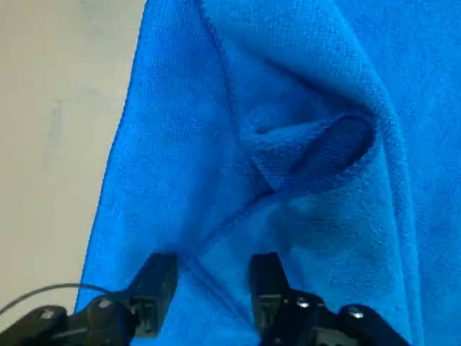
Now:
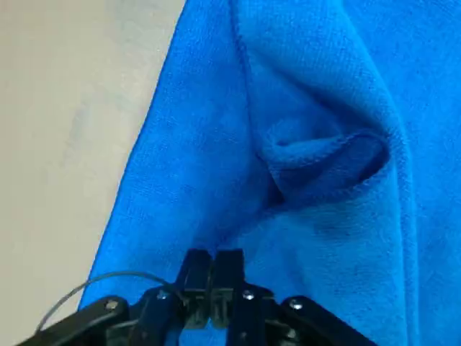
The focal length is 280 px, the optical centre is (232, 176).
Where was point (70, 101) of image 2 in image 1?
[44, 100]
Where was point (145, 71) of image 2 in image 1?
[117, 63]
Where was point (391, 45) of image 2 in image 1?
[379, 13]
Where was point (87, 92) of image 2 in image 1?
[61, 90]
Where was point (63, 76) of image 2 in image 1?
[34, 74]
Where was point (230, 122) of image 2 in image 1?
[209, 111]
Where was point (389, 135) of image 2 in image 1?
[375, 115]
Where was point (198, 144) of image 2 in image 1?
[178, 137]
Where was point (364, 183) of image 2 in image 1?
[348, 170]
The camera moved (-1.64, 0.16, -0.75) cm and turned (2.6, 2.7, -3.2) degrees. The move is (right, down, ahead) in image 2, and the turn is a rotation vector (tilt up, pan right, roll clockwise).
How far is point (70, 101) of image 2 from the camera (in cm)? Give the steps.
Same point in image 1: (44, 100)
Lens distortion: small
With the camera's turn undone = (44, 100) rotated by (-2.6, -2.7, 3.2) degrees = (31, 100)
Disparity in x = 31 - 70 = -39 px
Pixels from centre = 31 - 232 = -201 px
Depth = (focal length * move right - pixels from centre * move ahead) / disparity = (280 * (-1.64) - (-201) * (-0.75)) / (-39) = (-459.2 - 150.75) / (-39) = -609.95 / (-39) = 15.6 cm
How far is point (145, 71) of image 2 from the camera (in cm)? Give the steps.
Same point in image 1: (117, 63)
Lens distortion: small
With the camera's turn undone = (117, 63) rotated by (-2.6, -2.7, 3.2) degrees = (110, 69)
Disparity in x = 110 - 145 = -35 px
Pixels from centre = 110 - 232 = -122 px
Depth = (focal length * move right - pixels from centre * move ahead) / disparity = (280 * (-1.64) - (-122) * (-0.75)) / (-35) = (-459.2 - 91.5) / (-35) = -550.7 / (-35) = 15.7 cm
